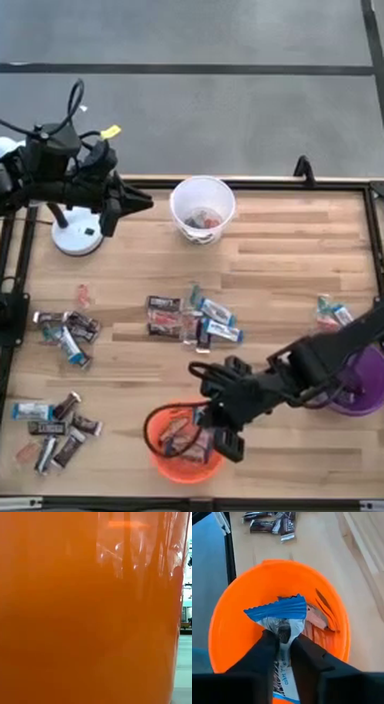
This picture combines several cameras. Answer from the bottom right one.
What's the vertical misalignment between the gripper heading and the blue-silver candy bar at (279, 614), seen in the wrist cam?
Answer: Go 0.017 metres up.
To get my fingers lined up with the blue-silver candy bar at (279, 614), which way and how far do I move sideways?
Answer: Maybe 0.003 metres to the left.
